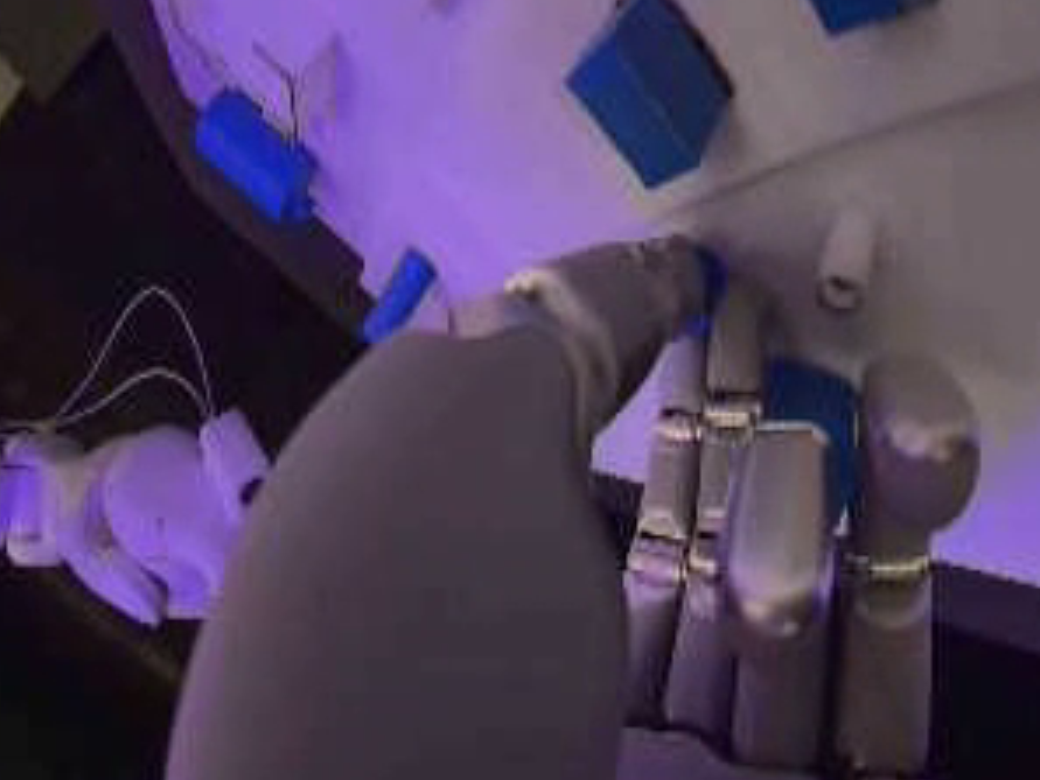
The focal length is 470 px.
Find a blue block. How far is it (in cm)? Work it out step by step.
Position in the image: (649, 82)
Edges: (607, 27), (702, 148)
Apparent size = sqrt((702 - 607)^2 + (148 - 27)^2) = 154 px
Physical size ≈ 2.1 cm
Distance from the camera = focal length * physical size / apparent size = 470 * 2.1 / 154 = 6.4 cm
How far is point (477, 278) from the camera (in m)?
0.201
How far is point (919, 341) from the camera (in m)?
0.090
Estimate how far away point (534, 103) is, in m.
0.104
